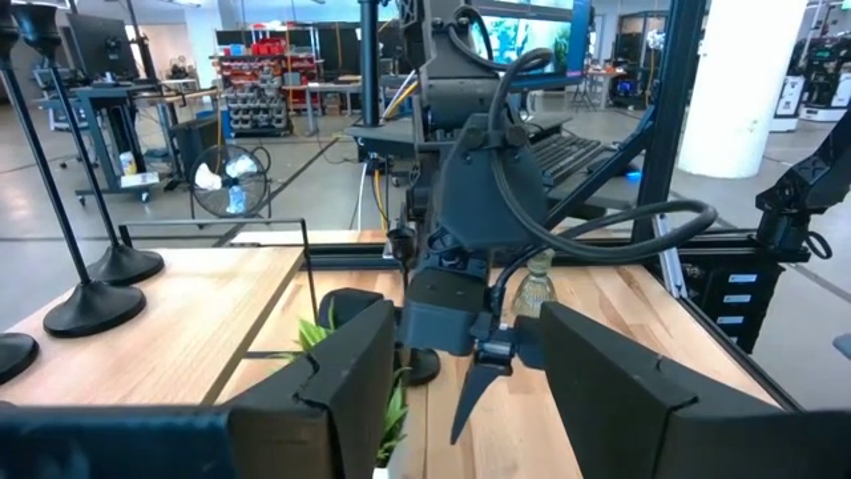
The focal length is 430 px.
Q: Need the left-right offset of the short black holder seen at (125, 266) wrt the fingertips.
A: Left 29.7 centimeters
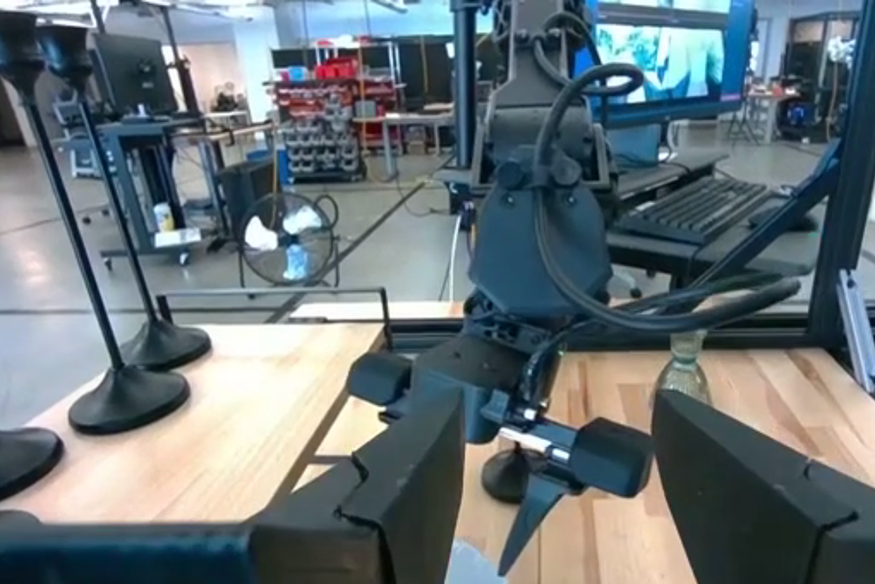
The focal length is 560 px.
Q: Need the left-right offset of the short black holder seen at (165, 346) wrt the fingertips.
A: Left 27.2 centimeters
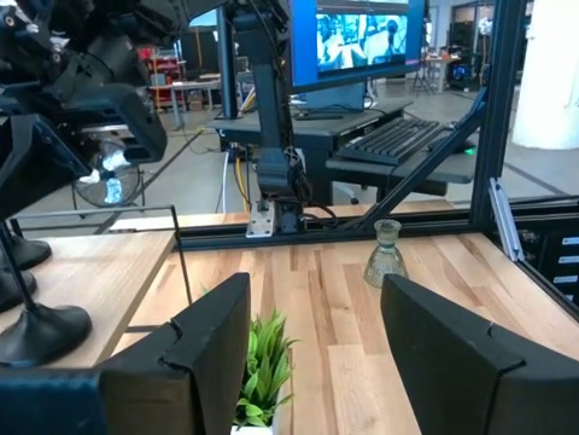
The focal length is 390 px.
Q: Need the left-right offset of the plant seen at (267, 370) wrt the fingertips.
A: Left 2.3 centimeters
